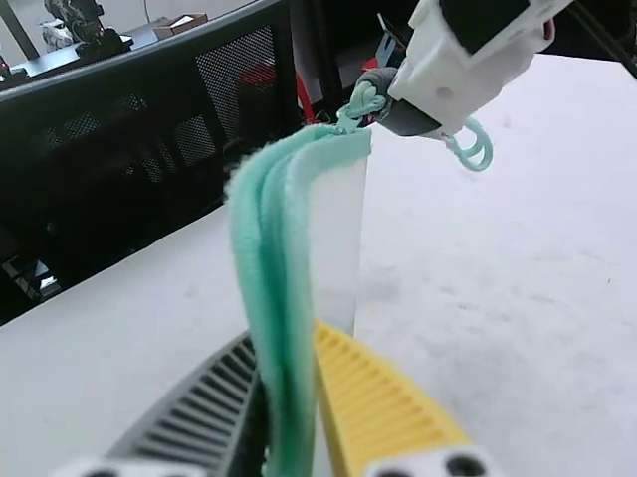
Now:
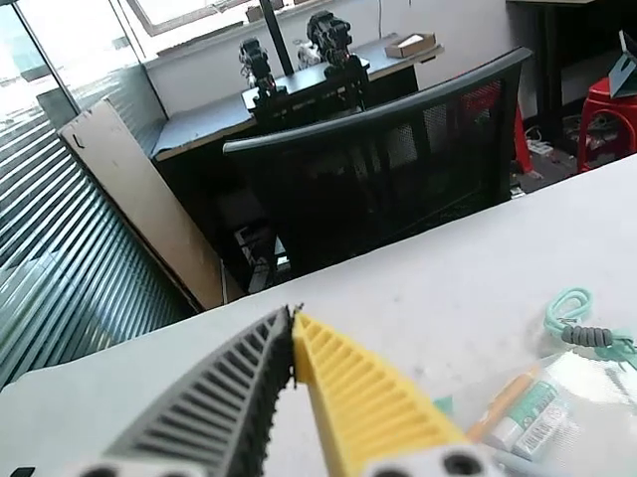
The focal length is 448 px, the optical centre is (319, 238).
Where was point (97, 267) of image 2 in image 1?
out of view
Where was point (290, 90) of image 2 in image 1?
[32, 73]
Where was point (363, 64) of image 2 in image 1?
[124, 39]
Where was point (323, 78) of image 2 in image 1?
[76, 56]
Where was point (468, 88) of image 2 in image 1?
[234, 30]
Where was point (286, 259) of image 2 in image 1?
[52, 280]
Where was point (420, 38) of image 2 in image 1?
[191, 18]
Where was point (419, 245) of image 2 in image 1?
[213, 224]
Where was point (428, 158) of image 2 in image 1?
[208, 123]
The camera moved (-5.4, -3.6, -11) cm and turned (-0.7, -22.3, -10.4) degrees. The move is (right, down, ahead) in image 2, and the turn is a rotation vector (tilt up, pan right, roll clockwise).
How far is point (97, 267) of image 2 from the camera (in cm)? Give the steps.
In image 1: out of view, so can't triangulate
Estimated depth: about 101.7 cm
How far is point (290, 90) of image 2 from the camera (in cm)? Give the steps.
In image 1: (32, 73)
Lens distortion: small
Corrected for the turn = (32, 73) rotated by (0.7, 22.3, 10.4) degrees = (264, 61)
Shift in y = 61 - 90 = -29 px
Pixels from centre = 61 - 238 = -177 px
Depth = (focal length * move down - pixels from centre * move ahead) / shift = (448 * (-3.6) - (-177) * (-11)) / (-29) = (-1612.8 - 1947) / (-29) = -3559.8 / (-29) = 122.8 cm
